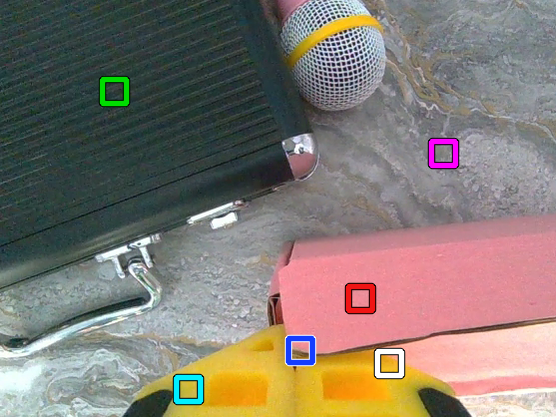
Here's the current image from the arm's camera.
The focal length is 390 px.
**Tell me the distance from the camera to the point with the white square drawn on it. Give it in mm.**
71mm

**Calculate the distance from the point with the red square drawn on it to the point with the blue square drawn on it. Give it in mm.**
15mm

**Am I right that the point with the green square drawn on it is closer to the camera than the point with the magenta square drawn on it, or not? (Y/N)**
Y

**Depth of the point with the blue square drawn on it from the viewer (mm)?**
74mm

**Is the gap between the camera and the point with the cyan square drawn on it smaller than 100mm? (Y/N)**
Y

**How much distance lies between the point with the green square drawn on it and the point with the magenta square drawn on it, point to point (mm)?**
173mm

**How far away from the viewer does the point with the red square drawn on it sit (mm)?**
76mm

